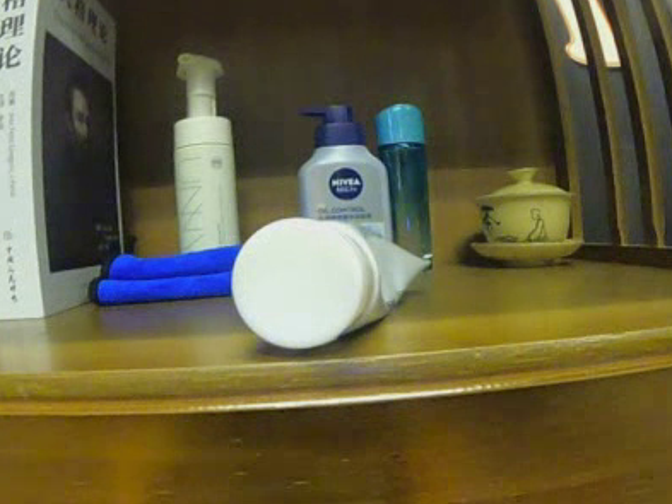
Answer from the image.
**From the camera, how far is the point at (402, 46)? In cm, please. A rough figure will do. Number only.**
51

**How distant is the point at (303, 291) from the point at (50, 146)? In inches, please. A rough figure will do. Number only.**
9

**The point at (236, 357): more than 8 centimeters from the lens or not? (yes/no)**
yes

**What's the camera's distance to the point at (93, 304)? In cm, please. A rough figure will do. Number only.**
31

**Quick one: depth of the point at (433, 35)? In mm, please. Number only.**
509

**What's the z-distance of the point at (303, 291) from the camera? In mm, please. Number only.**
142

